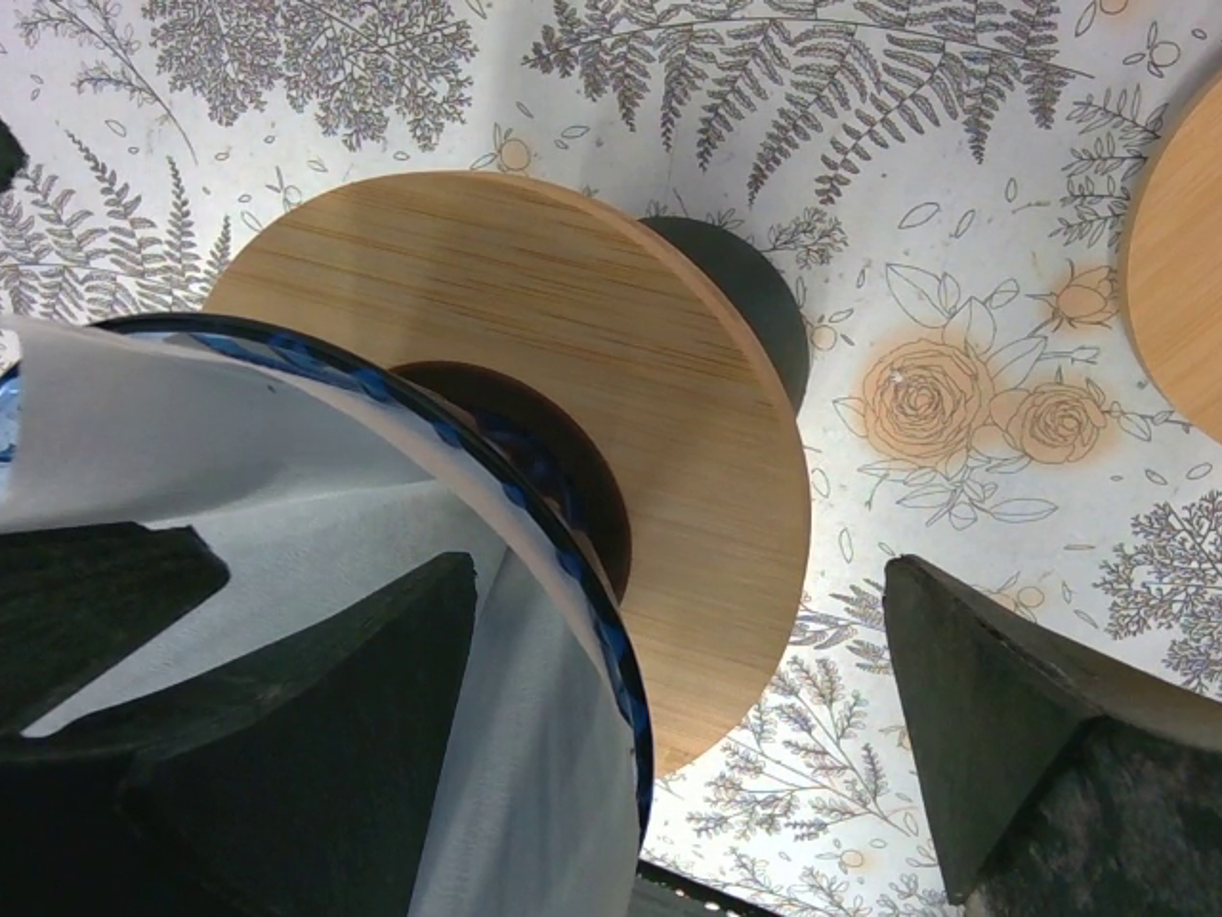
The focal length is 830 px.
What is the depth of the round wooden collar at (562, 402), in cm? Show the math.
Physical size ≈ 10.1 cm
Edges: (351, 186), (789, 633)
Size in pixels = √((789 - 351)² + (633 - 186)²) = 626 px
Distance = focal length × physical size / size in pixels = 830 × 10.1 / 626 = 13.4 cm
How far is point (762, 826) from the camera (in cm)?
34.0
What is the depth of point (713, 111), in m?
0.25
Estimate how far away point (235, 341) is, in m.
0.08
